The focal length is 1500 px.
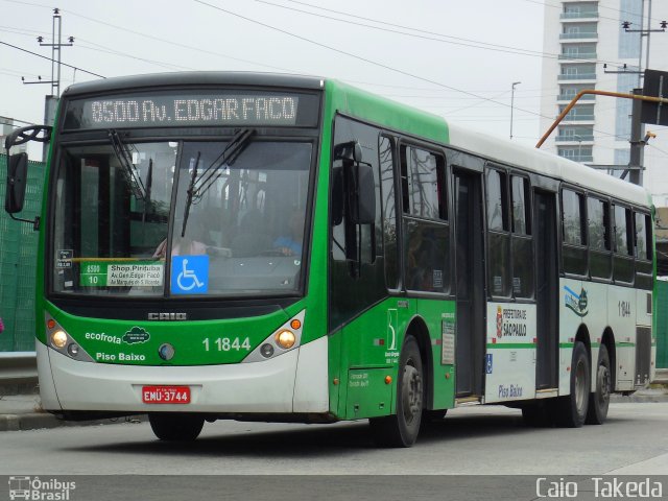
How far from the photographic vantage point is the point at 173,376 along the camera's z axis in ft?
39.3

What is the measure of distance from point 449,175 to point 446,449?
2756 mm

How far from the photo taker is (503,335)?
16.3 metres

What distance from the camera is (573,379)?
18.7 meters

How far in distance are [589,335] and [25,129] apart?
913 centimetres

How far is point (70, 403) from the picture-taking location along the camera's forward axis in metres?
12.3

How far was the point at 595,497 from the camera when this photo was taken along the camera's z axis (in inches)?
378

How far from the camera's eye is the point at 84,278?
12.4 m

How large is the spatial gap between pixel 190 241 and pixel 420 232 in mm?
2769

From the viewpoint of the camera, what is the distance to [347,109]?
12.6m

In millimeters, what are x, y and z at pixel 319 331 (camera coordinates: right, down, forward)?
(-111, 639, 11891)

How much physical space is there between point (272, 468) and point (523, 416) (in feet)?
28.5

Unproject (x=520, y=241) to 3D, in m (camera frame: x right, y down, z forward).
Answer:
(2.10, -0.10, 16.98)

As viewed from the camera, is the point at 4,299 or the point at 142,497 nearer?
the point at 142,497

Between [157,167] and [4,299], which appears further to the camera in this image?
[4,299]

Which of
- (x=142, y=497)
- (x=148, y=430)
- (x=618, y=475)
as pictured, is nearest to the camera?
(x=142, y=497)

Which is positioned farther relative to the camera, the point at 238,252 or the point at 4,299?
the point at 4,299

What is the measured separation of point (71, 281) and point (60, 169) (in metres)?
0.97

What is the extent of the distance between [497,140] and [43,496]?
8663 millimetres

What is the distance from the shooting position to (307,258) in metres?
11.9

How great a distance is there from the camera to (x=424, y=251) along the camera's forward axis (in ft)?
46.3

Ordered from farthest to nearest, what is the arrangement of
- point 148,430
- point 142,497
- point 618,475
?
1. point 148,430
2. point 618,475
3. point 142,497

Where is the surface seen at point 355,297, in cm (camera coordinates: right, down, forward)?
(18, 39, 1250)
